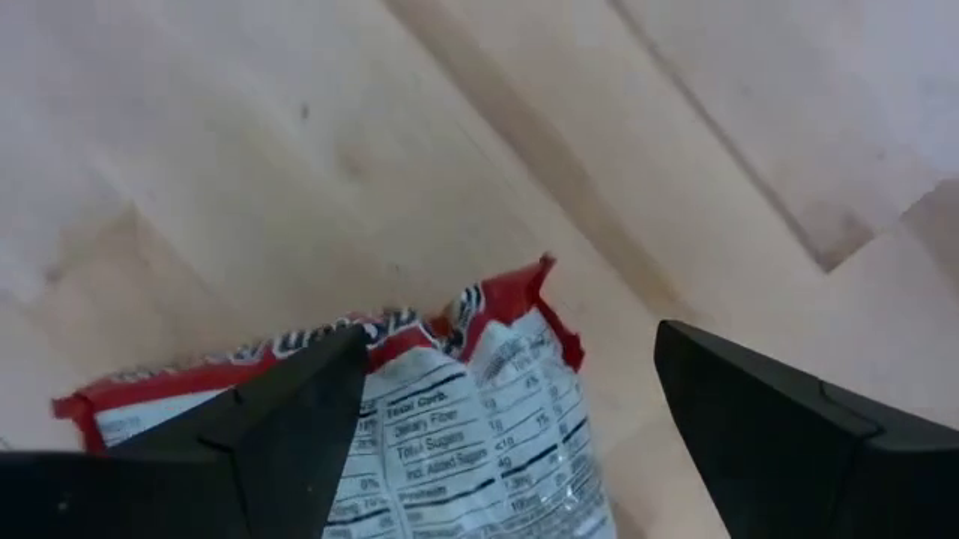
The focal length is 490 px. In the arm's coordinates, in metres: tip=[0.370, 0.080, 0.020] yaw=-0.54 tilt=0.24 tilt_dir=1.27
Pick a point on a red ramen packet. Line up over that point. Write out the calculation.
Red ramen packet: pixel (471, 466)
Where the gripper would land: (524, 347)
Offset right in the image ≈ -0.011 m
Offset up in the image ≈ -0.019 m
Image right, in the arm's axes = (cos(yaw), sin(yaw)) = (cos(-0.54), sin(-0.54)) = (0.858, -0.514)
Image up, in the arm's axes = (-sin(yaw), cos(yaw)) = (0.514, 0.858)
Move = offset right × image right + offset up × image up = -0.011 × (0.858, -0.514) + (-0.019) × (0.514, 0.858) = (-0.019, -0.011) m
New position = tip + move = (0.370, 0.080) + (-0.019, -0.011) = (0.351, 0.069) m
Length of the move = √((-0.019)² + (-0.011)²) = 0.022 m
Lined up before moving (within 0.02 m)? 0.022 ≥ 0.02, so no
